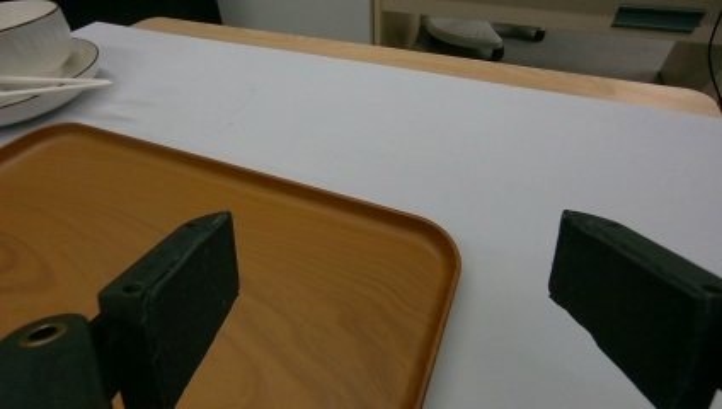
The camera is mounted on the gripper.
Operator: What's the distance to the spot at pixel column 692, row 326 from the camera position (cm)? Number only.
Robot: 6.2
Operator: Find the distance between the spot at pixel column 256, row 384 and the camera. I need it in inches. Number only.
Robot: 6.9
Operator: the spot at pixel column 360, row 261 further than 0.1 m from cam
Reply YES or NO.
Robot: YES
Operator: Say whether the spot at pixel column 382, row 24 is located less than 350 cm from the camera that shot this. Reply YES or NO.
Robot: YES
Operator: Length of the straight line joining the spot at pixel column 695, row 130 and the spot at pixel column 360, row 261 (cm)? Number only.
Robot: 31.0
